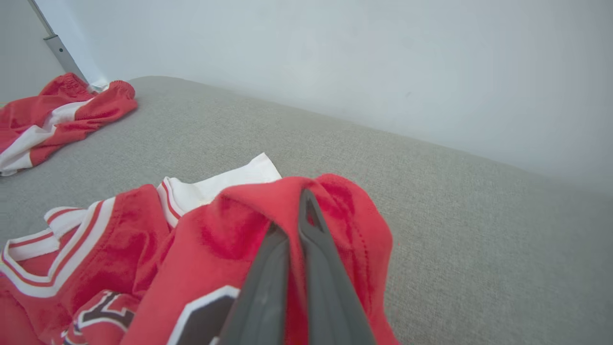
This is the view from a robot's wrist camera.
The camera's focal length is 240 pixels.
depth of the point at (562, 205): 228 mm
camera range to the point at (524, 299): 166 mm
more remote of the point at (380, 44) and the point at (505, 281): the point at (380, 44)
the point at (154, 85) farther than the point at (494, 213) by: 245 mm
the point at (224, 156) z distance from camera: 283 mm
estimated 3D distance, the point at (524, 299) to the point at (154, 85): 636 mm
